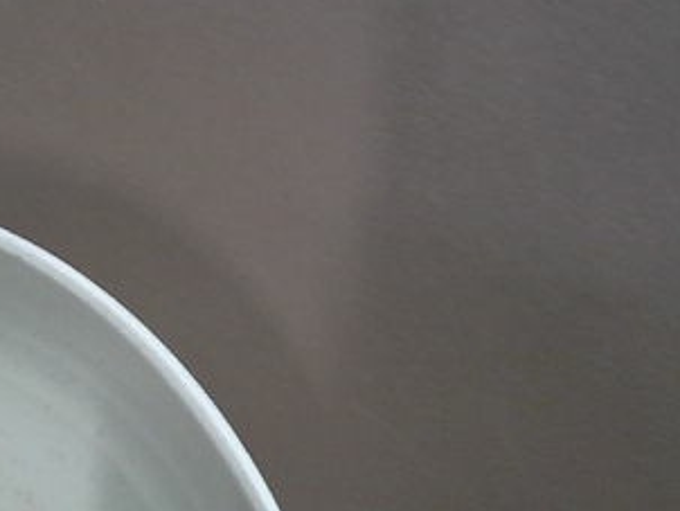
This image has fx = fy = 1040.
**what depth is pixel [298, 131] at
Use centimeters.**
21.0 centimeters

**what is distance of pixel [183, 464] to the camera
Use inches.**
7.2 inches

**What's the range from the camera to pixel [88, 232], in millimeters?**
217 millimeters

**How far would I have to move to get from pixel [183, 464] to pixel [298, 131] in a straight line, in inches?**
2.8 inches

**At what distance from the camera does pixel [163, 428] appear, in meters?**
0.185 meters

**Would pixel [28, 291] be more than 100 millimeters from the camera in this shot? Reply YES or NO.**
YES

